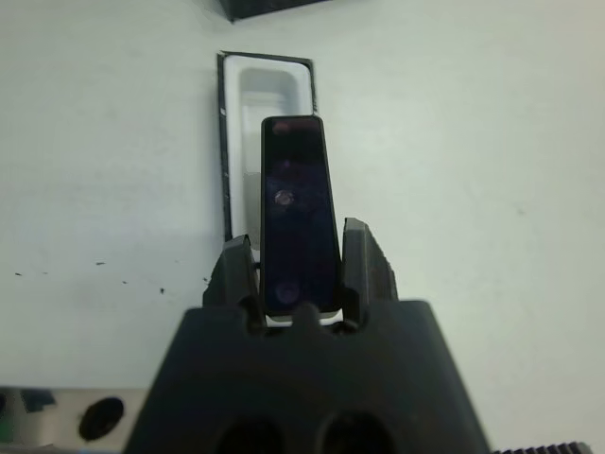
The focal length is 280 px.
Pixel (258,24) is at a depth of 16.6 cm.
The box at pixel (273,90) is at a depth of 15.3 cm.
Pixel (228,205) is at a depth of 13.2 cm.
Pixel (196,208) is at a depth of 14.8 cm.
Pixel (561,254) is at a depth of 19.0 cm.
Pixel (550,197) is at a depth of 19.3 cm.
